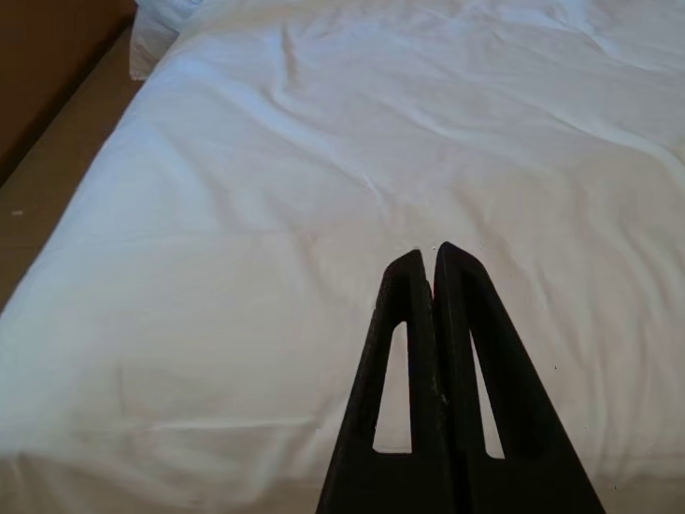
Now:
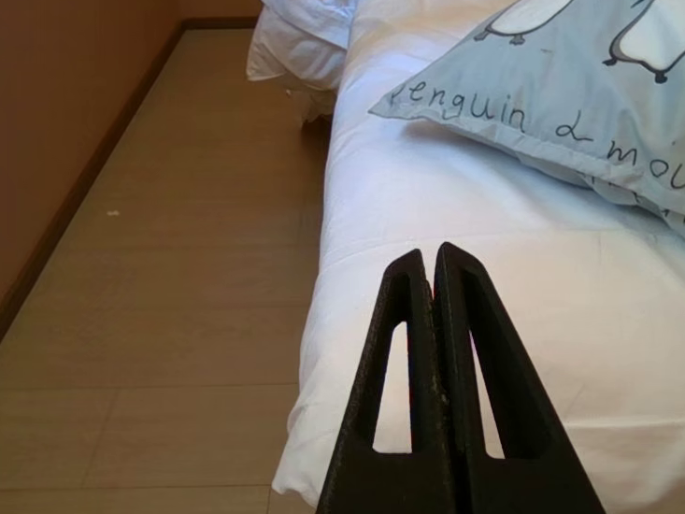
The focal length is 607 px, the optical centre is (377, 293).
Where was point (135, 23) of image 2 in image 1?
[60, 22]
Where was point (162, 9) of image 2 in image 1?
[94, 8]
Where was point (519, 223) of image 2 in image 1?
[193, 226]
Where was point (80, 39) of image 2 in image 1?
out of view
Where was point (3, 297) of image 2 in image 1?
out of view
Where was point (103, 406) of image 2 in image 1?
out of view
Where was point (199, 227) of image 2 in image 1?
hidden
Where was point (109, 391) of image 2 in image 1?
out of view
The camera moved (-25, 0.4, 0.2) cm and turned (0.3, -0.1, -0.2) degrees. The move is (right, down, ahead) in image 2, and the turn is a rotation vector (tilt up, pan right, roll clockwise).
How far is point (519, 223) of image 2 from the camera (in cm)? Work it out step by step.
In image 1: (193, 226)
Lens distortion: small
With the camera's turn undone = (193, 226) rotated by (-0.3, 0.1, 0.2) degrees = (194, 229)
Shift in x = 194 - 519 = -325 px
Pixels from centre = 194 - 377 = -183 px
Depth = (focal length * move right - pixels from centre * move ahead) / shift = (607 * (-25) - (-183) * 0.2) / (-325) = (-15175 - (-36.6)) / (-325) = -15138.4 / (-325) = 46.6 cm
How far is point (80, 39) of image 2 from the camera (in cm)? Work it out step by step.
In image 1: out of view, so can't triangulate
Depth ~ 162.4 cm
